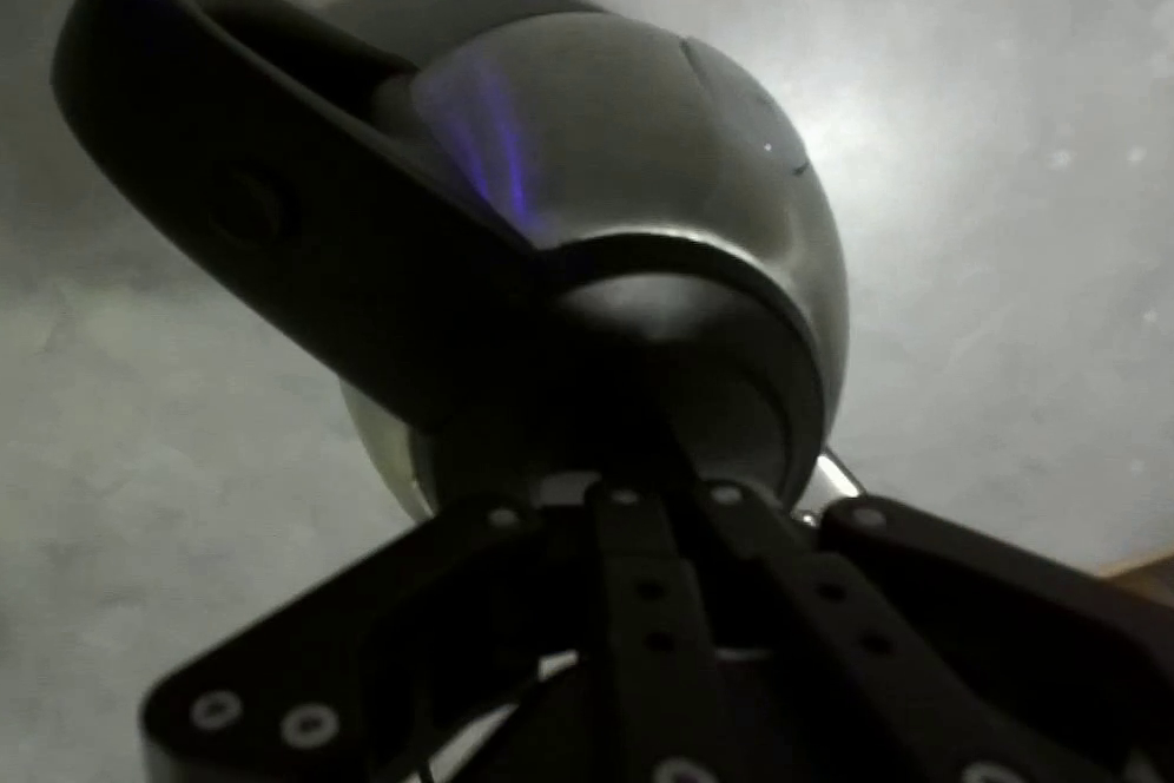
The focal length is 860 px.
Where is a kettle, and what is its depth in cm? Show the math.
Position in the image: (521, 221)
Edge pixels: (133, 203), (847, 309)
Span in the image = sqrt((847 - 133)^2 + (309 - 203)^2) = 722 px
Actual span: about 13.9 cm
Distance from the camera = focal length * actual span / span in the image = 860 * 13.9 / 722 = 16.6 cm
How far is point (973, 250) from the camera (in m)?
0.363
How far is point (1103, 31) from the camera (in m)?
0.329
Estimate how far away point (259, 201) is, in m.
0.148
